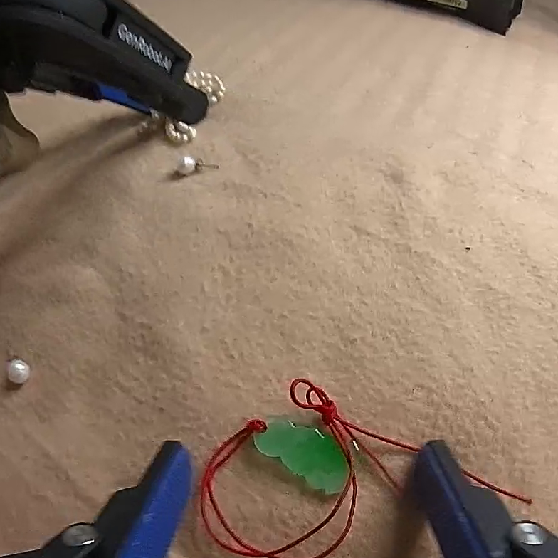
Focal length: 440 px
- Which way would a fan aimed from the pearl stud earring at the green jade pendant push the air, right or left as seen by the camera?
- Right.
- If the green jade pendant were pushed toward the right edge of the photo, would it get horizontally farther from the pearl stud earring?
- Yes.
